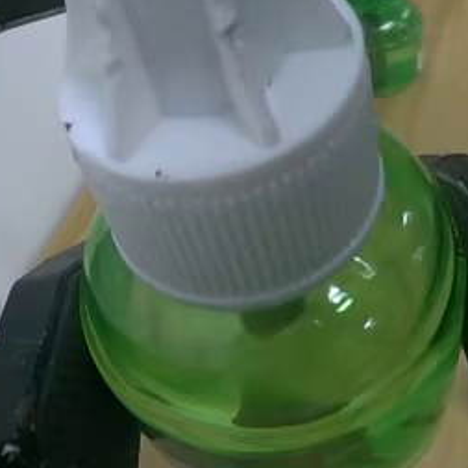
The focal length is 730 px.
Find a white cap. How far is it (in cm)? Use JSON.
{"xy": [217, 104], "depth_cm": 6.1}
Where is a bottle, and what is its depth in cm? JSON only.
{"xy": [274, 289], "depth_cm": 6.5}
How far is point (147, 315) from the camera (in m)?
0.07
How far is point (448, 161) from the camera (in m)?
0.09
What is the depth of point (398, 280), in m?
0.07
